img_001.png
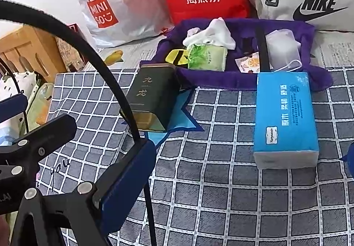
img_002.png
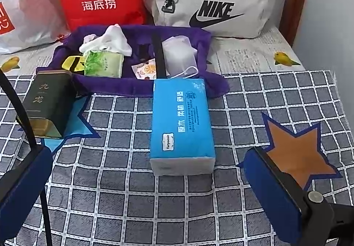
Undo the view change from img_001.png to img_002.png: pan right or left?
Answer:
left
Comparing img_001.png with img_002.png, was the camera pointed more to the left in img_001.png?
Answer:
yes
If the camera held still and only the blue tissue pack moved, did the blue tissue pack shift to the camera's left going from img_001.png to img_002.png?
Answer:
yes
